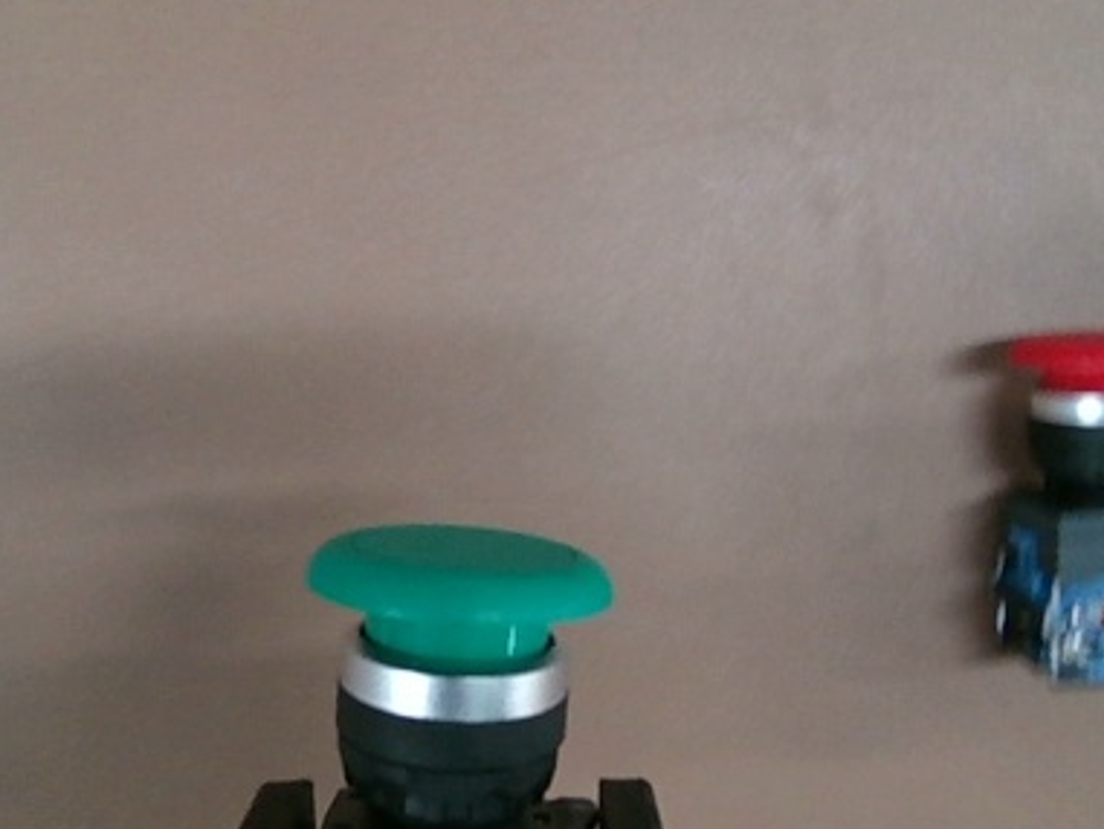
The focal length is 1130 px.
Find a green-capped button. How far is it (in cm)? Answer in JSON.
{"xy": [453, 598], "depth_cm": 13.6}
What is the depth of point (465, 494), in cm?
26.7
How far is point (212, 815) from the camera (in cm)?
27.3
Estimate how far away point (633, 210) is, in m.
0.262
